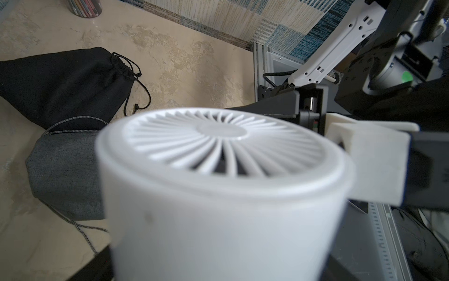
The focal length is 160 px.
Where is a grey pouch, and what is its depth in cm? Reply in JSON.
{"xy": [61, 160], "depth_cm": 28.1}
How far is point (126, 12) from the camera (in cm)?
51.1
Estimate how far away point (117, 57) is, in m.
0.37
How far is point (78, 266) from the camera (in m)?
0.29
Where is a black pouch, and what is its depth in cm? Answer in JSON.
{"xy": [58, 86], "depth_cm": 29.7}
